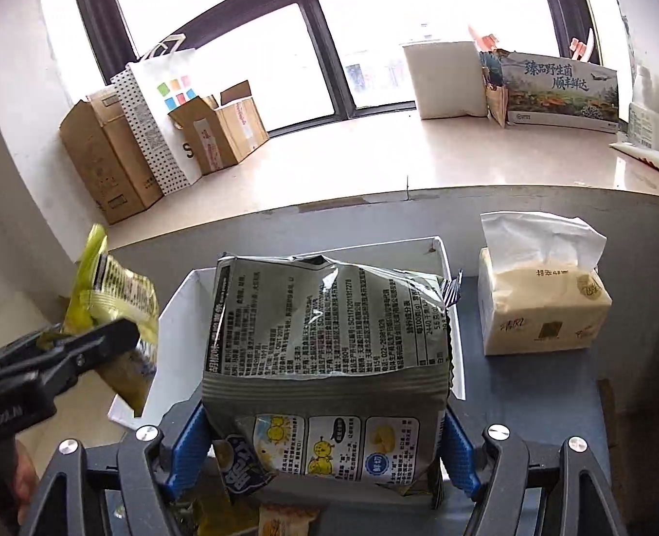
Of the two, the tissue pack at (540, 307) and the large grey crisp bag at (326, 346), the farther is the tissue pack.
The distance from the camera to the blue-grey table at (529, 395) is 22.5 centimeters.
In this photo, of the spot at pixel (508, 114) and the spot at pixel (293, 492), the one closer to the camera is the spot at pixel (293, 492).
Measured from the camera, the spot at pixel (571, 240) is 20.4 centimeters away.
